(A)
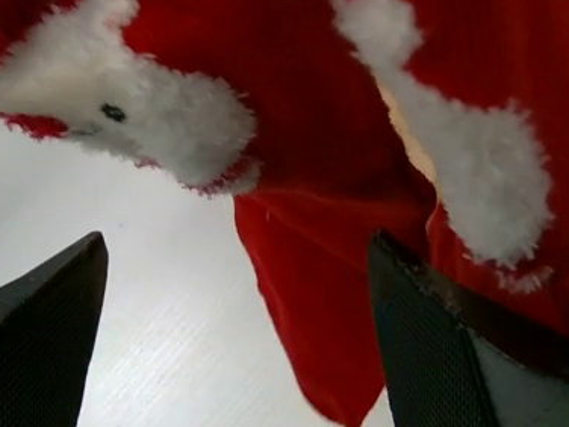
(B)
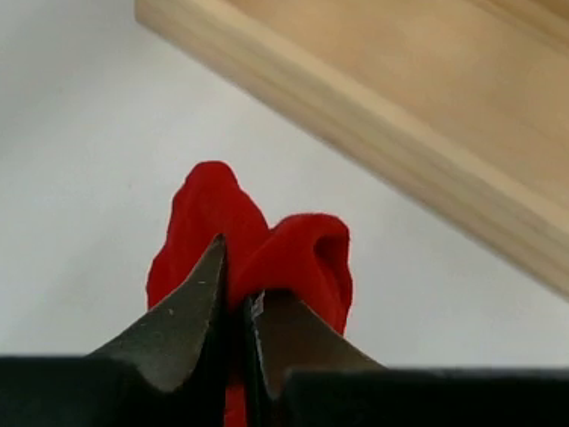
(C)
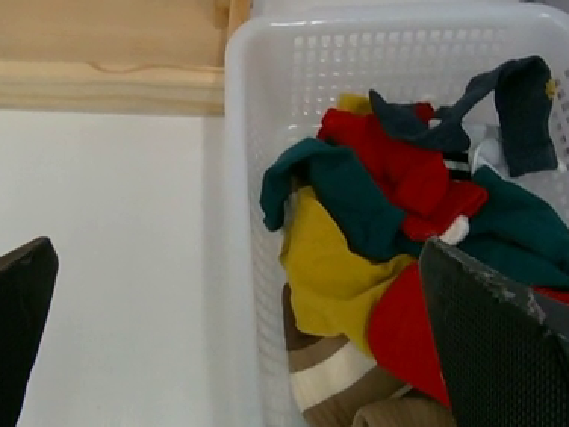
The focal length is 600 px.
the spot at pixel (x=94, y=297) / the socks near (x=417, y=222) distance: 9.5 inches
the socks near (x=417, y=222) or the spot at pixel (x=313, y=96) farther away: The spot at pixel (x=313, y=96)
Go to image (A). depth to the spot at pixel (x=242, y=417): 15.0 inches
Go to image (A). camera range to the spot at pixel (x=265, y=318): 16.0 inches
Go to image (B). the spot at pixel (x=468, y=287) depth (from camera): 14.9 inches
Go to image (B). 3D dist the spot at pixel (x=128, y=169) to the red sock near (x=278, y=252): 10.7 inches
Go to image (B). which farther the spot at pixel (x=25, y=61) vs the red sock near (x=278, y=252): The spot at pixel (x=25, y=61)
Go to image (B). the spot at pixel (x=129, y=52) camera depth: 16.3 inches
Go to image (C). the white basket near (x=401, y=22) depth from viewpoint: 17.1 inches
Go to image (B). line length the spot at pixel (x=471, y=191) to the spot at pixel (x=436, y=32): 7.1 inches
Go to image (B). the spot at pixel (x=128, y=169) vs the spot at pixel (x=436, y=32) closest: The spot at pixel (x=128, y=169)
